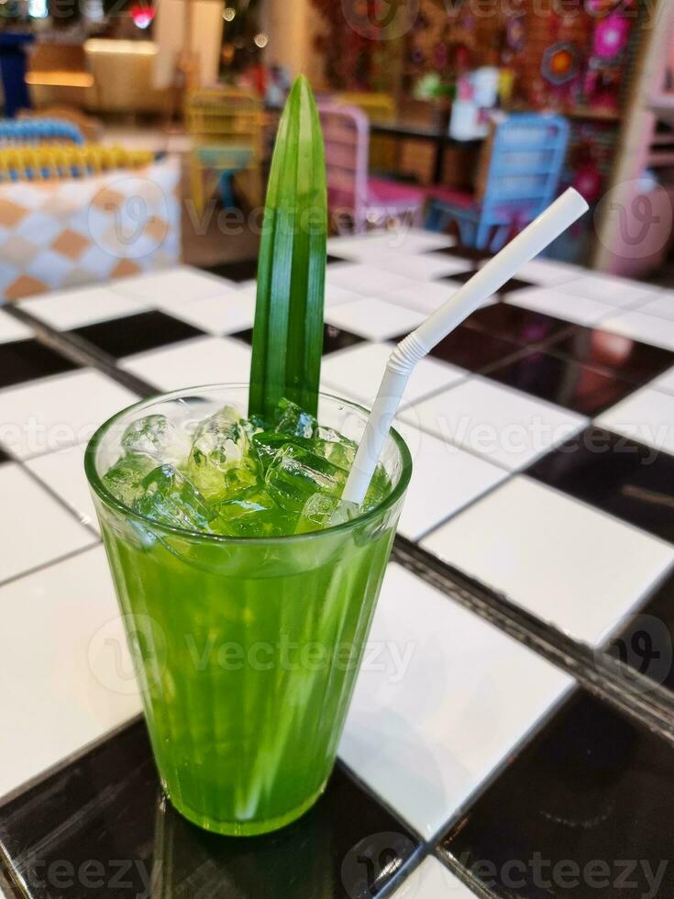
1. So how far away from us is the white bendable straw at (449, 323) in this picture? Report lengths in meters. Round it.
0.26
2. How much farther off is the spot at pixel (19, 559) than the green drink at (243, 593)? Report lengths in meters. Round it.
0.14
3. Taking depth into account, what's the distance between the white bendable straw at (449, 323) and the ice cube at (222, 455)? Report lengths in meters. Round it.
0.09
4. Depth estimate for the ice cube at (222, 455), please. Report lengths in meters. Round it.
0.32
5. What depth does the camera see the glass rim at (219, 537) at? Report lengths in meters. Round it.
0.26
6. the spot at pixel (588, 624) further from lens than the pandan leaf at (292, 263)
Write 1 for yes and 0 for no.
1
